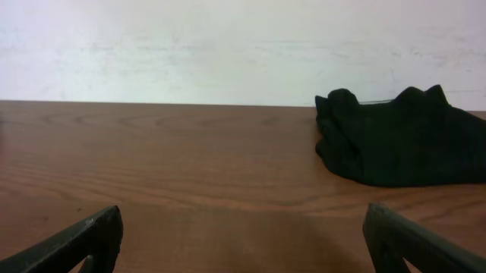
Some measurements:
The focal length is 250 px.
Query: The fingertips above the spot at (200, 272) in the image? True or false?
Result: True.
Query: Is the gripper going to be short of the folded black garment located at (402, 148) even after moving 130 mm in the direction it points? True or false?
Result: true
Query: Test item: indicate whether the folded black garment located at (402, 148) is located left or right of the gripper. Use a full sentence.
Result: To line up with the folded black garment located at (402, 148), the gripper must shift right.
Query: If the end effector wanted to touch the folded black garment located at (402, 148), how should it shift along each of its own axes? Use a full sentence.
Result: Using the gripper's own axes, the move from the fingertips to the folded black garment located at (402, 148) is 250 mm right, 105 mm down and 267 mm forward.
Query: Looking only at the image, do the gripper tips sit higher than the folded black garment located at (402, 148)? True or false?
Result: False.
